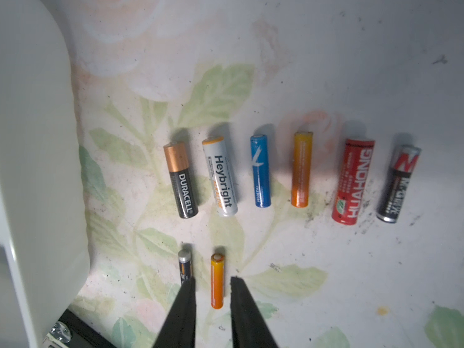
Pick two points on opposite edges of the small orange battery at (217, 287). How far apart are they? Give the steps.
Real size ~ 4.5 cm
Opposite edges: (217, 253), (217, 309)
Size in the image = 309 - 253 = 56 px
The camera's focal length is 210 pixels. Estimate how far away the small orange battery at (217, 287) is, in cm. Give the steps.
Distance from the camera = focal length * real size / size in the image = 210 * 4.5 / 56 = 16.9 cm
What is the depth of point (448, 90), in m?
0.109
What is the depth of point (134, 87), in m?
0.137
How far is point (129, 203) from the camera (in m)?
0.164
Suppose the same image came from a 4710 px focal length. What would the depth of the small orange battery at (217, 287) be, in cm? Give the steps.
Distance from the camera = focal length * real size / size in the image = 4710 * 4.5 / 56 = 378.5 cm
